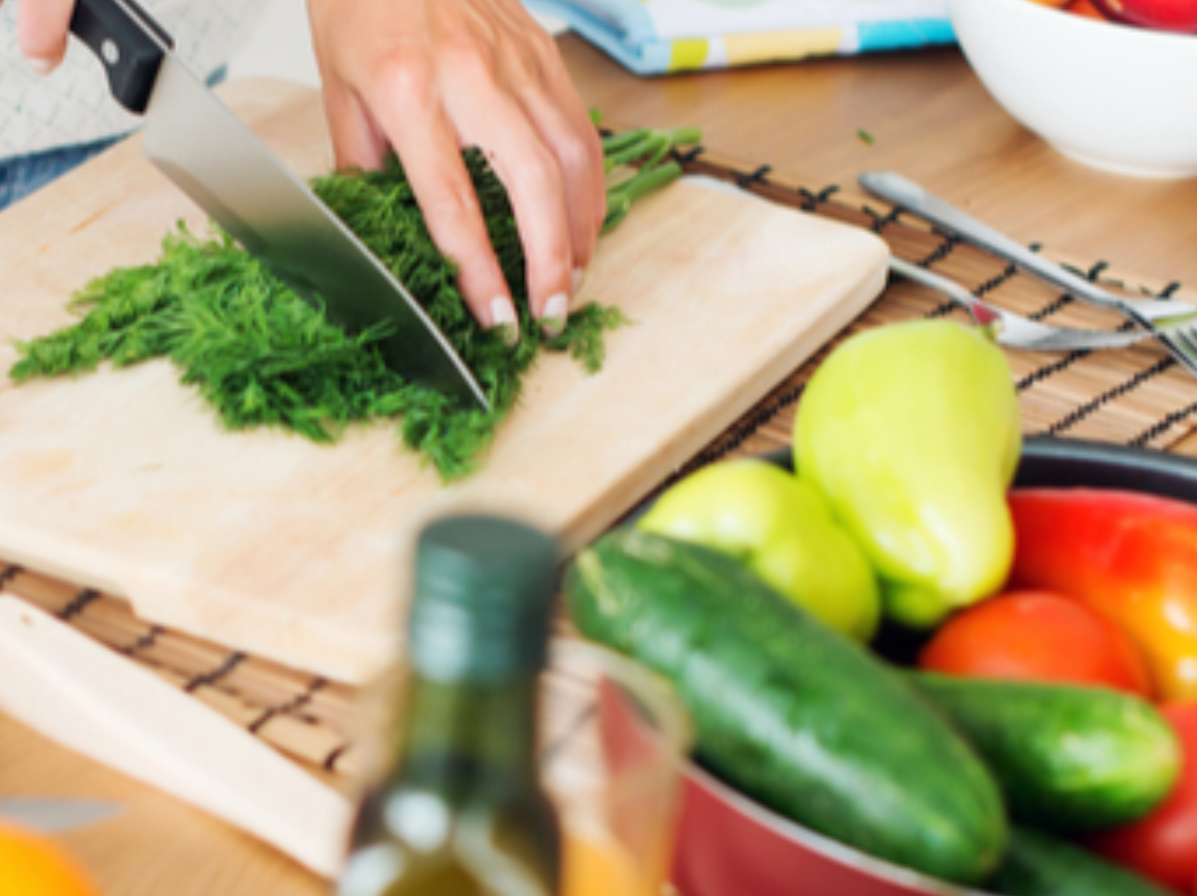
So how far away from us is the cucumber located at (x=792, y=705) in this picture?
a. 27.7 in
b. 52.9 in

a

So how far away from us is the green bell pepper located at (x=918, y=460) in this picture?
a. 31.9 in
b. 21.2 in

a

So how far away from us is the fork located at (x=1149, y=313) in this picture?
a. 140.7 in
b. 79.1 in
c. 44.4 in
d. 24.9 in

c

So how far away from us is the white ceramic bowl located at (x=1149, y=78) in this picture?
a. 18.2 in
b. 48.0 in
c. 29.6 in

b

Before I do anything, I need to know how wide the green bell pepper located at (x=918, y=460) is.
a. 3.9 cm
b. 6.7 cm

b

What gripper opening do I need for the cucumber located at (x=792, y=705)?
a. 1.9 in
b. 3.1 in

a

